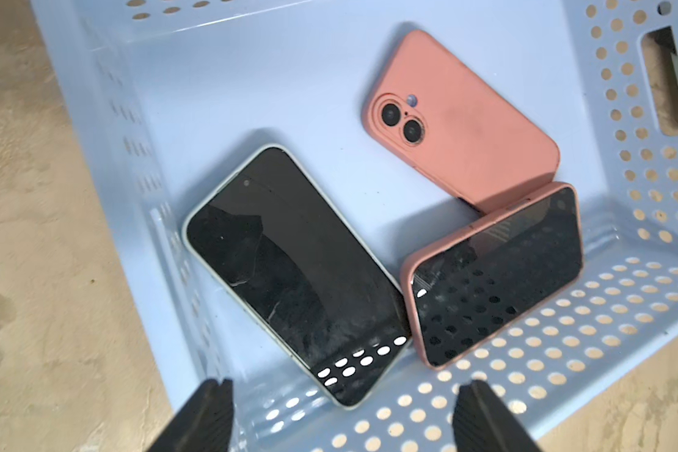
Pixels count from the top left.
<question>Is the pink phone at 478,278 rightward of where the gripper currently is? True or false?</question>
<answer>true</answer>
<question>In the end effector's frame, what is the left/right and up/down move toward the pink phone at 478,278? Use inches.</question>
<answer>right by 3.3 inches, then down by 3.5 inches</answer>
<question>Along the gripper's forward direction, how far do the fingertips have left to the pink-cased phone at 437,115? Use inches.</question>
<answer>7.4 inches</answer>
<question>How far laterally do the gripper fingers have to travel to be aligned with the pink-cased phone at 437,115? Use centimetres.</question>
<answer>right by 5.7 centimetres</answer>
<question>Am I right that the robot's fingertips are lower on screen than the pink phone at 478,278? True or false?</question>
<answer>true</answer>
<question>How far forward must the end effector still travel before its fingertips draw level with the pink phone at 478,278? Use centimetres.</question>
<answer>14.2 centimetres</answer>
